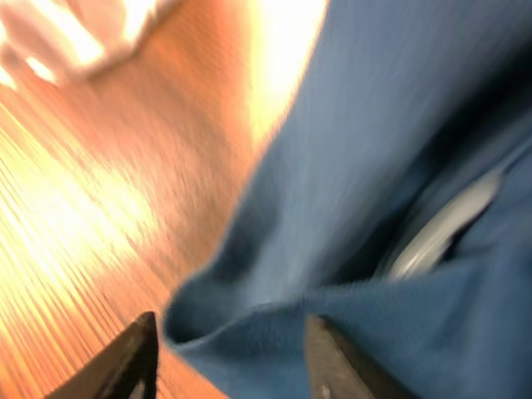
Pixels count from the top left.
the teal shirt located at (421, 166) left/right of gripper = right
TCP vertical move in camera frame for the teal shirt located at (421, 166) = up
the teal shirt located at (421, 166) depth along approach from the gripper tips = 5.5cm
